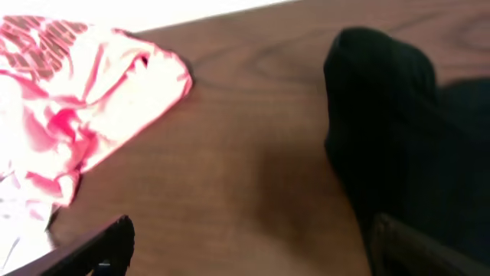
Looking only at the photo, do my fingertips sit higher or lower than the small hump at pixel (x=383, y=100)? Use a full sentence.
The fingertips are lower in the photo.
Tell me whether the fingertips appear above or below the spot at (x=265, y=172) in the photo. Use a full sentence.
In the photo, the fingertips are below the spot at (x=265, y=172).
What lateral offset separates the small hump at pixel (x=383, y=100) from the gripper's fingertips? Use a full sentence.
The side offset from the fingertips to the small hump at pixel (x=383, y=100) works out to 12.3 cm to the right.
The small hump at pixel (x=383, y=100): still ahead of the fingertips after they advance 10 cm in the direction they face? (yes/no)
yes
